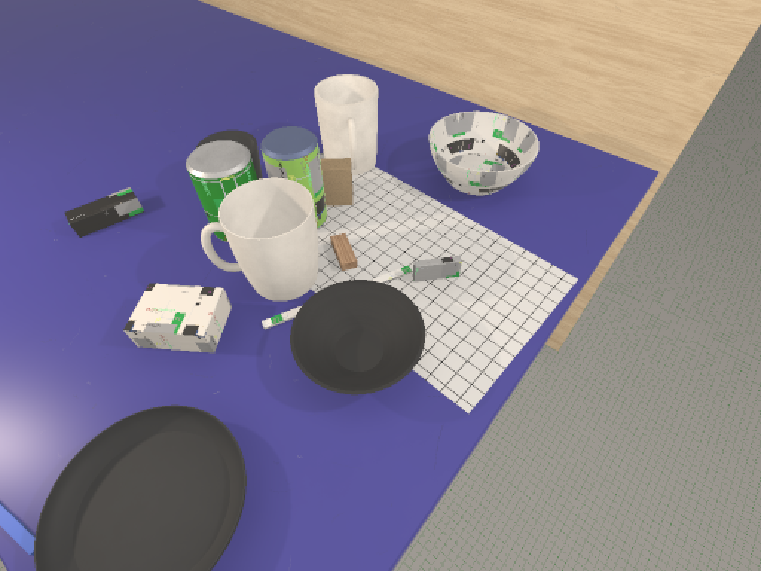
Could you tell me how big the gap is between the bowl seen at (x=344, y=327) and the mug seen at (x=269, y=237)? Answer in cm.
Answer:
3.0
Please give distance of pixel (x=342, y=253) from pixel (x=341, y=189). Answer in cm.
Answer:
10.7
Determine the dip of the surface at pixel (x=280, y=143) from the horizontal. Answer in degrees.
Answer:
0
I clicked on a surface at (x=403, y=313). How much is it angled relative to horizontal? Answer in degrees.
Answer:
45
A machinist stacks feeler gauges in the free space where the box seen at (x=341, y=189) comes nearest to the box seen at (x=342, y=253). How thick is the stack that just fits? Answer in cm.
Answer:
6.9
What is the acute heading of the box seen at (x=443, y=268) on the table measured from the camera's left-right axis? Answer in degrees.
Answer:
9
